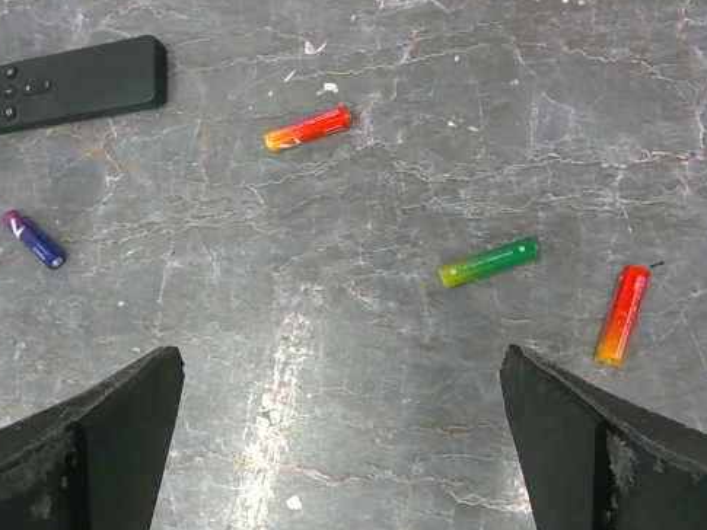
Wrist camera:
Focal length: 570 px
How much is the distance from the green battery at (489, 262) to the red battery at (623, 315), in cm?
6 cm
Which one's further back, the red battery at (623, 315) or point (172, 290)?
point (172, 290)
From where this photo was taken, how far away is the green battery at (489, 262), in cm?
25 cm
